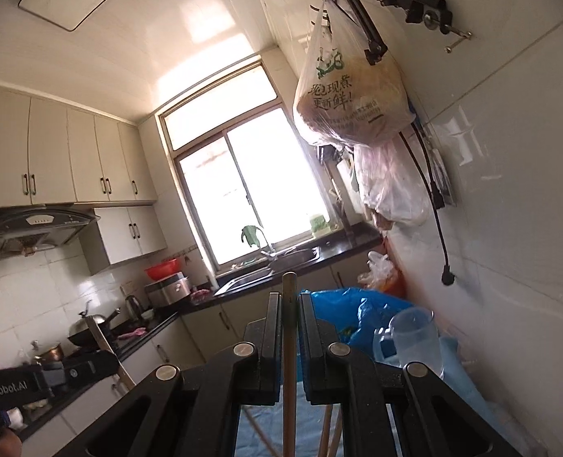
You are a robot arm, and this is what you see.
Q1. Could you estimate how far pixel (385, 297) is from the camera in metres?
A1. 0.7

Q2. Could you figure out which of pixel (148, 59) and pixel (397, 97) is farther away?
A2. pixel (148, 59)

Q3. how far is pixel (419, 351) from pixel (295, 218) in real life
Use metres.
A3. 1.8

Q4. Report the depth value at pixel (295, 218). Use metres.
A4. 2.1

